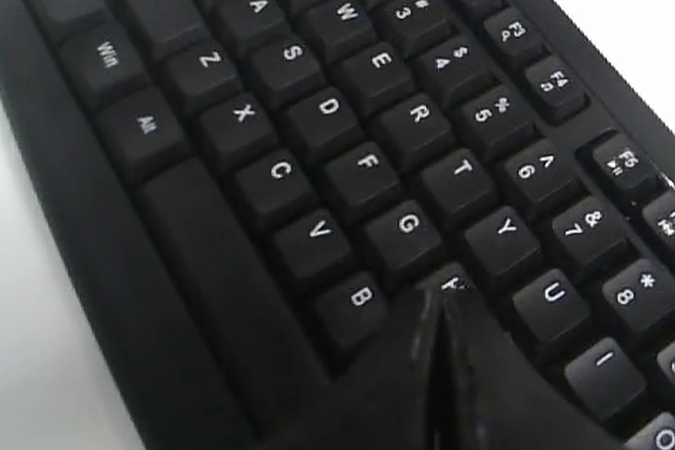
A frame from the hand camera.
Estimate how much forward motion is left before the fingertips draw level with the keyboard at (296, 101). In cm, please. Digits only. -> 7.8
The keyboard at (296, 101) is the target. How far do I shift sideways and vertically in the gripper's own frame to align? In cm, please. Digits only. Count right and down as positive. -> [-3.6, -2.9]
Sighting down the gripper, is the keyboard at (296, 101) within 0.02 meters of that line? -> no
